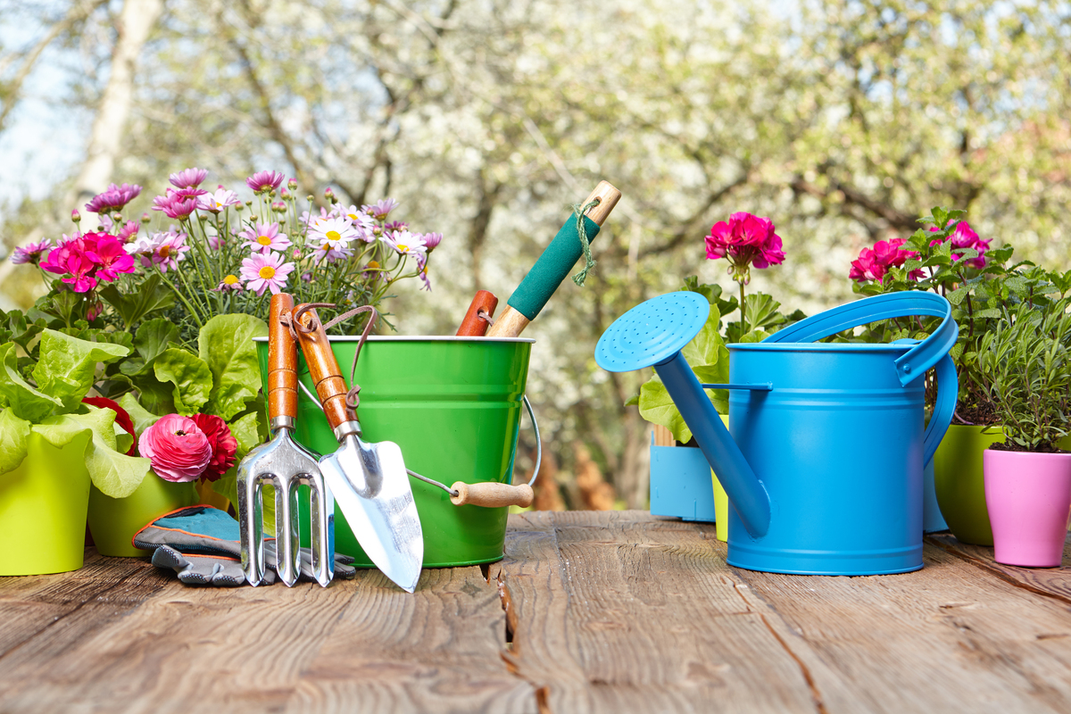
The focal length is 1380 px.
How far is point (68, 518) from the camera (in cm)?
129.4
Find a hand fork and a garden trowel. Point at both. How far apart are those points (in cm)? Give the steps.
Hand fork: at (283, 472), depth ≈ 122.8 cm
Garden trowel: at (364, 468), depth ≈ 123.7 cm
Offset in the image plane ≈ 7.2 cm
Depth offset = 123.7 − 122.8 = 0.9 cm
Total distance = √(offset in the image plane² + depth offset²) = √(7.2² + 0.9²) = 7.3 cm
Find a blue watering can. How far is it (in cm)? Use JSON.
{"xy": [808, 430], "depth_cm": 127.6}
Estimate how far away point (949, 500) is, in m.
1.455
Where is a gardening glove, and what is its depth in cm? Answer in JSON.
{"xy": [215, 548], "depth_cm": 128.3}
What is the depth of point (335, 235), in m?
1.479
